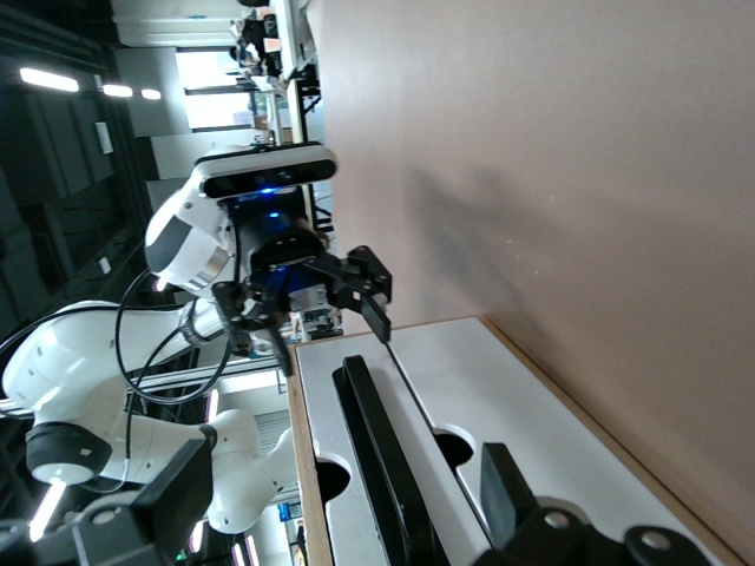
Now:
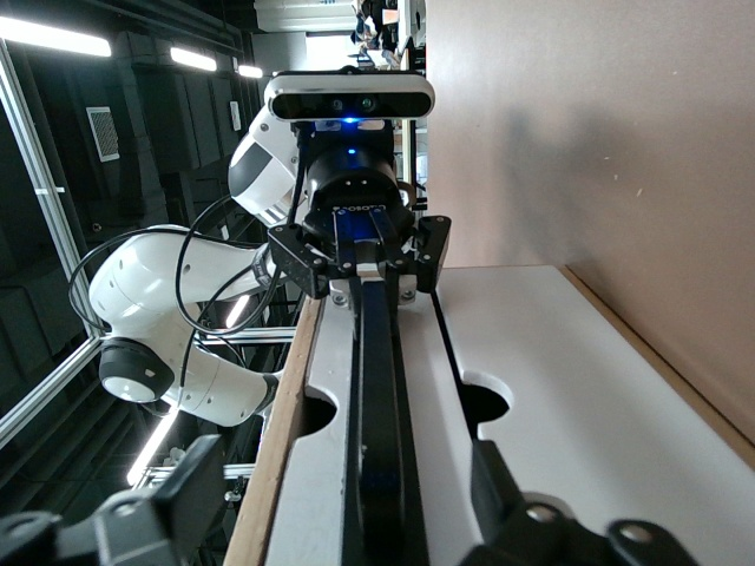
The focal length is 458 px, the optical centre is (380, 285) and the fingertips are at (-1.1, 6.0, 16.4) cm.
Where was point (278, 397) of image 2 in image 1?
[299, 471]
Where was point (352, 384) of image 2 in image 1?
[355, 448]
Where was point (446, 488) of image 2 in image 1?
[450, 524]
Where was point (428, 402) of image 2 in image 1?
[417, 454]
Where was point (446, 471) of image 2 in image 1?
[446, 509]
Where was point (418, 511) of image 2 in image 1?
[437, 542]
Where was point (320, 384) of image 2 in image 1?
[328, 451]
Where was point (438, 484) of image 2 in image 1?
[443, 519]
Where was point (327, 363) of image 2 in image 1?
[327, 432]
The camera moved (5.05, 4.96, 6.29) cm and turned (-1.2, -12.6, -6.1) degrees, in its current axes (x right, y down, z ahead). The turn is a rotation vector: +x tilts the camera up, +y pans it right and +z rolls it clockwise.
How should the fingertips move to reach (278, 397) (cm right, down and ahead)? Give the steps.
Same point in image 1: (299, 471)
Lens distortion: small
Corrected for the turn = (299, 471) rotated by (1.2, 12.6, 6.1) degrees = (382, 452)
Parallax in x = 382 - 278 = 104 px
Pixels from centre = 382 - 380 = 2 px
Depth = (focal length * move right - pixels from centre * move ahead) / parallax = (458 * 5.05 - 2 * 6.29) / 104 = (2312.9 - 12.58) / 104 = 2300.32 / 104 = 22.1 cm
Right of the camera = (x - centre x) * depth / focal length = (278 - 380) * 22.1 / 458 = -4.9 cm
Down from the camera = (y - centre y) * depth / focal length = (397 - 285) * 22.1 / 458 = 5.4 cm
Offset = (right, down, depth) - fingertips = (-4.9, 5.4, 22.1) - (-1.1, 6.0, 16.4) = (-3.8, -0.6, 5.7) cm
If I closed now, would that point be between the fingertips? no
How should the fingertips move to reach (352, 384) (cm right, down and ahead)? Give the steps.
Same point in image 1: (355, 448)
Lens distortion: small
Corrected for the turn = (355, 448) rotated by (1.2, 12.6, 6.1) degrees = (439, 440)
Parallax in x = 439 - 352 = 87 px
Pixels from centre = 439 - 380 = 59 px
Depth = (focal length * move right - pixels from centre * move ahead) / parallax = (458 * 5.05 - 59 * 6.29) / 87 = (2312.9 - 371.11) / 87 = 1941.79 / 87 = 22.3 cm
Right of the camera = (x - centre x) * depth / focal length = (352 - 380) * 22.3 / 458 = -1.4 cm
Down from the camera = (y - centre y) * depth / focal length = (384 - 285) * 22.3 / 458 = 4.8 cm
Offset = (right, down, depth) - fingertips = (-1.4, 4.8, 22.3) - (-1.1, 6.0, 16.4) = (-0.3, -1.2, 5.9) cm
If I closed now, would that point be between the fingertips? no
